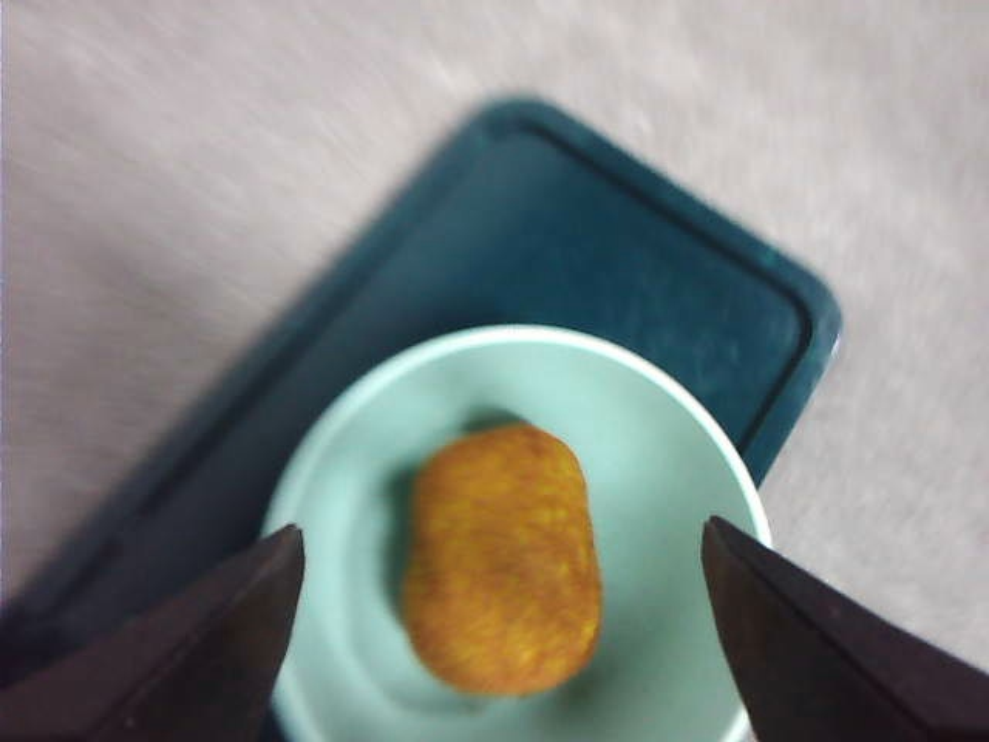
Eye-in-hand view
The width across the golden oval fruit works out to 0.051 meters.
The distance between the lens and the golden oval fruit is 0.180 meters.
